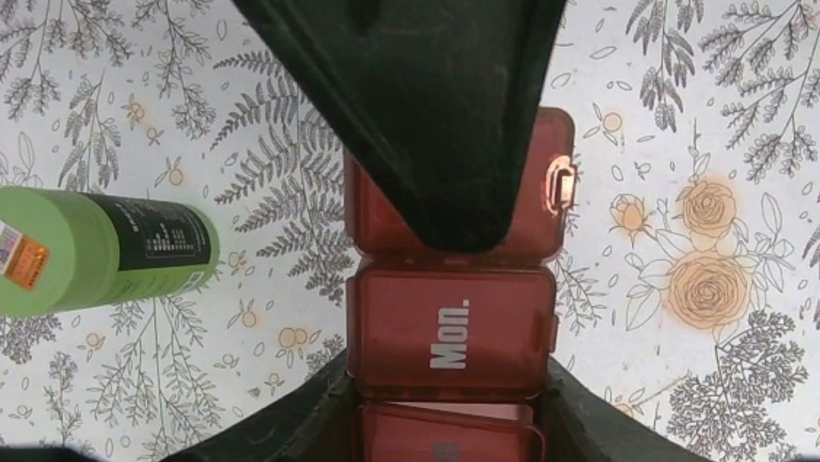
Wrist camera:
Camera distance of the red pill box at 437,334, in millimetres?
108 mm

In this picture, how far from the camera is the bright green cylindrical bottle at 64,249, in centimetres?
20.9 cm

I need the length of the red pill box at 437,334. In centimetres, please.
4.0 cm

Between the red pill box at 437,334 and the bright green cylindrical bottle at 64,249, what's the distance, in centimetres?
17.5 cm

